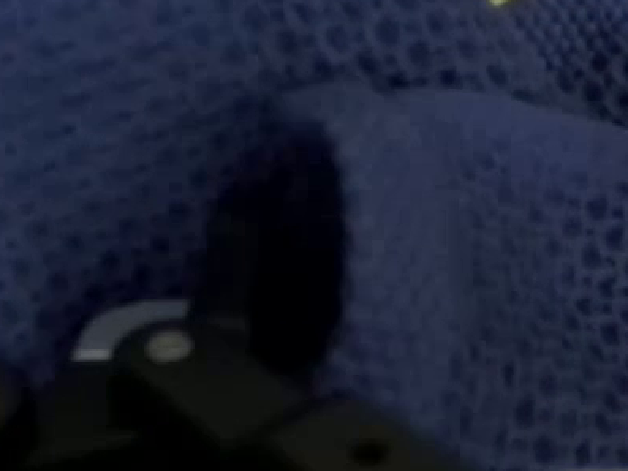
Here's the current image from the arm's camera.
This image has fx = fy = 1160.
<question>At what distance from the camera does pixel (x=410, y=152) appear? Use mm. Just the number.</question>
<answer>162</answer>
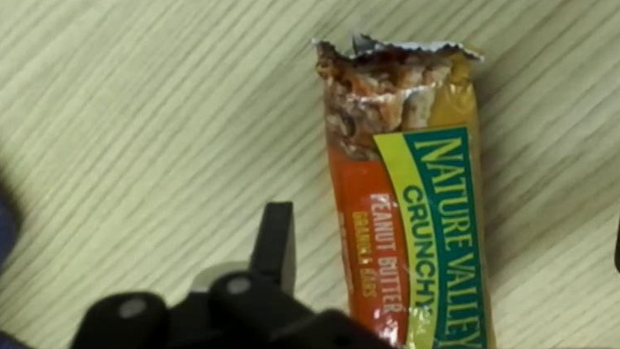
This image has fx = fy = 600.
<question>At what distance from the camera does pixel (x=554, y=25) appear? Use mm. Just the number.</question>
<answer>175</answer>
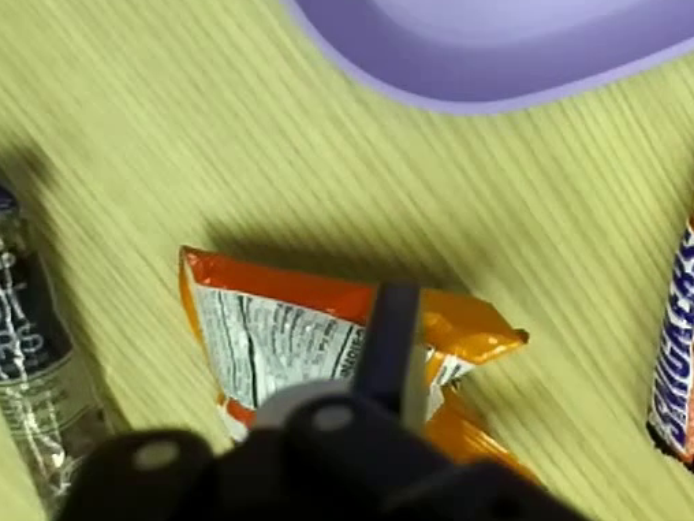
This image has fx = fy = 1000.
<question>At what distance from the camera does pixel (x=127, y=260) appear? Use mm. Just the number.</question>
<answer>376</answer>
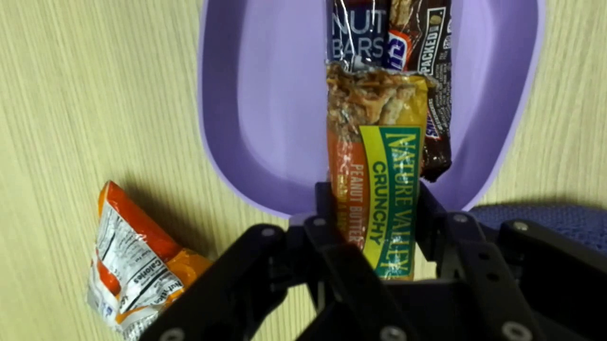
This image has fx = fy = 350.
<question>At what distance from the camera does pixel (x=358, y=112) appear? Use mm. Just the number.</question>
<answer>140</answer>
